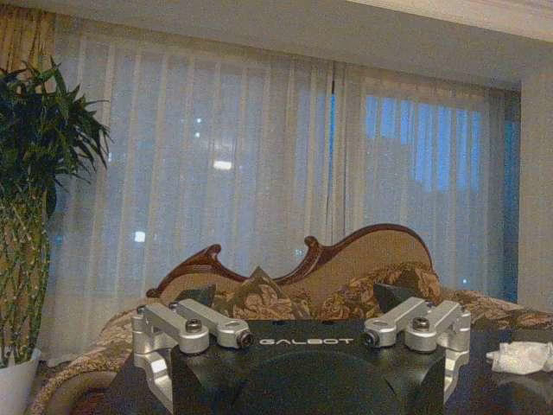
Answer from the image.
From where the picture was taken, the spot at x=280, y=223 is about 267.3 centimetres away.
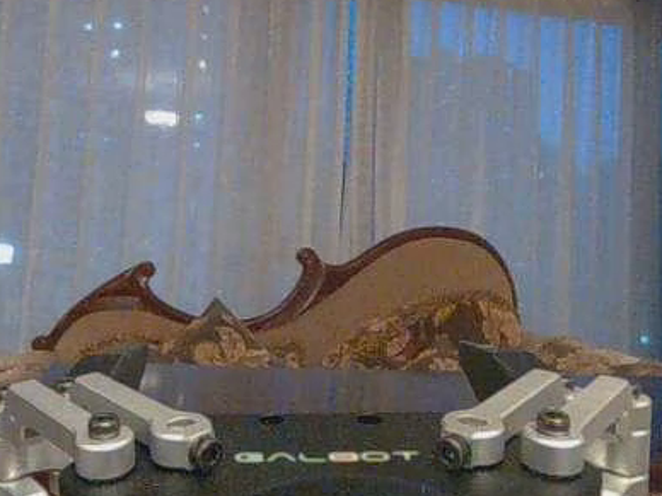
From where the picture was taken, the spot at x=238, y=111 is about 295.5 centimetres away.
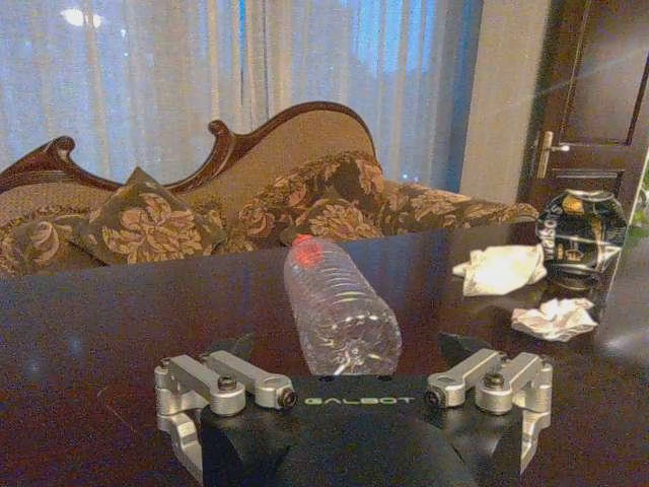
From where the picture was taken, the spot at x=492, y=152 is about 241.1 centimetres away.
